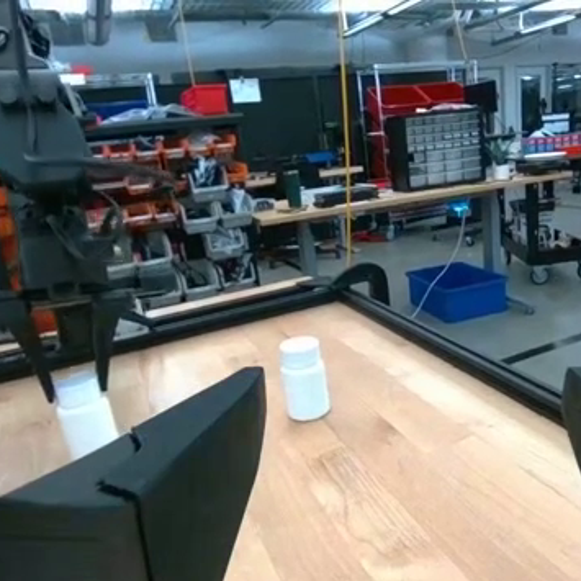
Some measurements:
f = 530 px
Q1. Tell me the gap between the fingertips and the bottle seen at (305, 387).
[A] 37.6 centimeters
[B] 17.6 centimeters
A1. A

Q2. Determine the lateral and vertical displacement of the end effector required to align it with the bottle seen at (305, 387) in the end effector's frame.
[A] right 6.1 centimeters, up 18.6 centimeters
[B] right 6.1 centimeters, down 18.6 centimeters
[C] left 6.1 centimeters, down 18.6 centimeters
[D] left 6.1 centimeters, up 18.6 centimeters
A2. C

